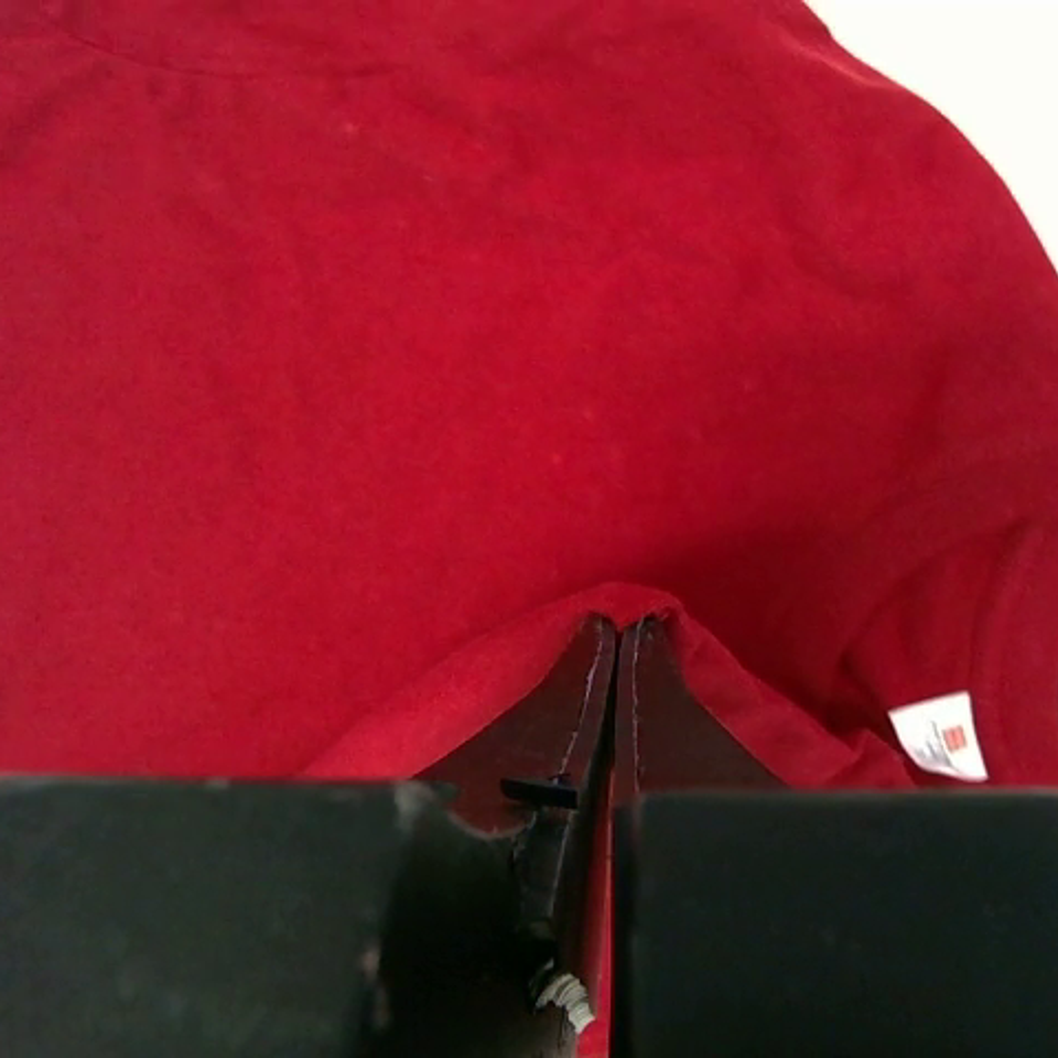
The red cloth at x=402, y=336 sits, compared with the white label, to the left in the photo.
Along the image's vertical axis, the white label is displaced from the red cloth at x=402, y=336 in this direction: down.
